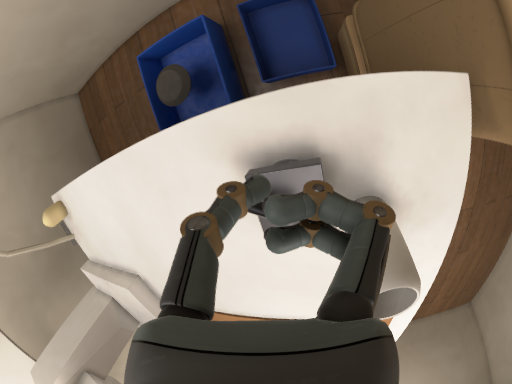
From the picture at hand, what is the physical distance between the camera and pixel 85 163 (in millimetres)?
1266

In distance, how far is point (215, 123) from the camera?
0.245 meters

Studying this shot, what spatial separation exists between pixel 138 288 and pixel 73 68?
1449mm

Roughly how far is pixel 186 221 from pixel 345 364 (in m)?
0.078

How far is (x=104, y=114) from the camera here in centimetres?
117.3

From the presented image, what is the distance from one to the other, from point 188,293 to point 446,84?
0.313 meters

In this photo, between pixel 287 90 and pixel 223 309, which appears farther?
pixel 223 309

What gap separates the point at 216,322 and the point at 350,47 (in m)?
0.826

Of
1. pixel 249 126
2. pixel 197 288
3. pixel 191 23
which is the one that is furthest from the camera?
pixel 191 23

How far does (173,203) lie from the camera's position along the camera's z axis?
1.099ft

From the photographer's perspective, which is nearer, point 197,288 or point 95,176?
point 197,288

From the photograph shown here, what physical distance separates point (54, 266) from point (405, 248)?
6.111 ft

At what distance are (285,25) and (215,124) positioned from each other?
82.7 cm

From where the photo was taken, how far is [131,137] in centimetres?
121.0

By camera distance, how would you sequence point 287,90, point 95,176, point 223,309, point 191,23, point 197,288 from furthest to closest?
point 191,23 → point 223,309 → point 95,176 → point 287,90 → point 197,288

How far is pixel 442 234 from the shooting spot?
229 millimetres

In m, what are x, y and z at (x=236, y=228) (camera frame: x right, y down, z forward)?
(-0.032, 0.060, 0.324)

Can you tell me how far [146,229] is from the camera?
0.401 meters

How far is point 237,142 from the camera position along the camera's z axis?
0.251 metres

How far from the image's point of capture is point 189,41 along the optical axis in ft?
2.634

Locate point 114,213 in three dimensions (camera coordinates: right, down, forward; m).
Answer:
(-0.358, 0.054, 0.416)

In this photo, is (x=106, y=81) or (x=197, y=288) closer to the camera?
(x=197, y=288)

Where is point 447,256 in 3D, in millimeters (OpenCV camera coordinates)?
(1534, 517, 1015)
